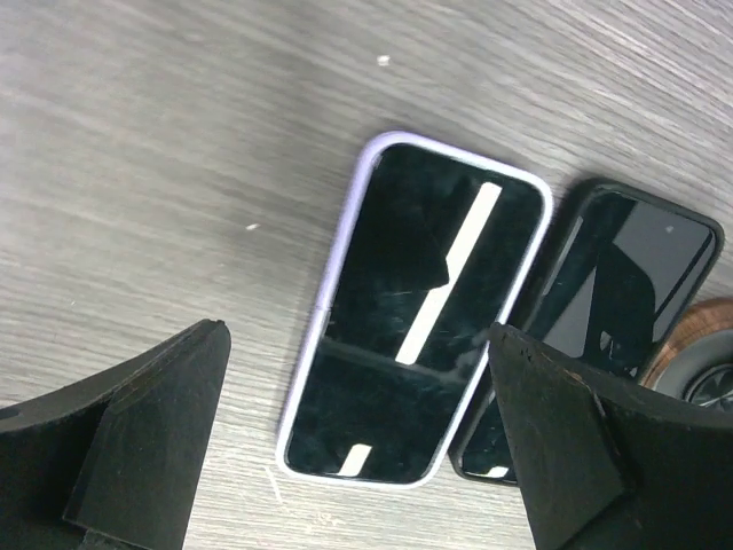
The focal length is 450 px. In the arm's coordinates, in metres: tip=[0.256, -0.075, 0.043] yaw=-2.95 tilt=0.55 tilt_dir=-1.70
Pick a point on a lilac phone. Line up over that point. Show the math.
Lilac phone: at (418, 309)
Spot straight below the gripper: (345, 302)
Offset right in the picture ≈ 0.029 m
Offset up in the picture ≈ -0.005 m
Picture right, in the arm's axes = (cos(yaw), sin(yaw)) = (cos(-2.95), sin(-2.95)) = (-0.982, -0.190)
Picture up, in the arm's axes = (-sin(yaw), cos(yaw)) = (0.190, -0.982)
Move = offset right × picture right + offset up × picture up = 0.029 × (-0.982, -0.190) + (-0.005) × (0.190, -0.982) = (-0.029, -0.001) m
Target = tip + move = (0.256, -0.075) + (-0.029, -0.001) = (0.227, -0.076) m
Distance to move = √((-0.029)² + (-0.001)²) = 0.029 m
Lined up before the move (within 0.02 m)? 0.029 ≥ 0.02, so no
